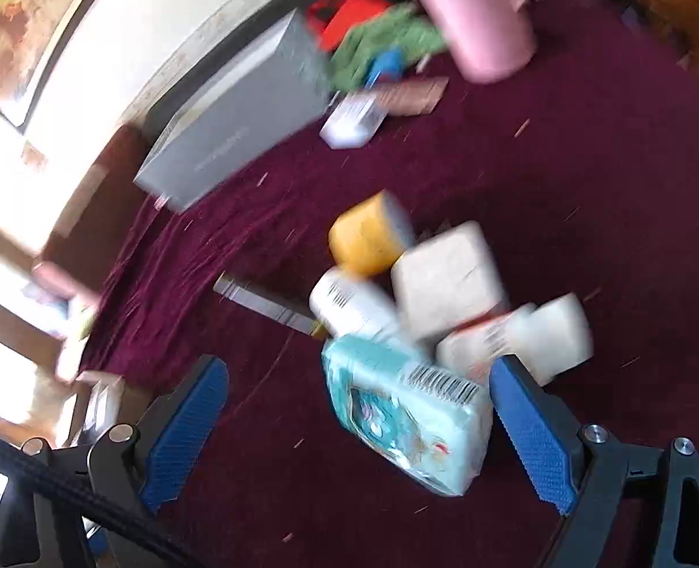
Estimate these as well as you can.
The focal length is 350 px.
How far away does the spot at pixel column 114, row 95 sit from the point where this was shot?
(A) 199 centimeters
(B) 414 centimeters
(C) 138 centimeters
(D) 287 centimeters
Answer:
C
From this vantage point, how far off is the spot at pixel column 487, row 409?
(A) 10 centimeters
(B) 19 centimeters
Answer:
A
I'd like the distance from the camera to the spot at pixel column 61, row 200.
(A) 391 centimeters
(B) 192 centimeters
Answer:
B
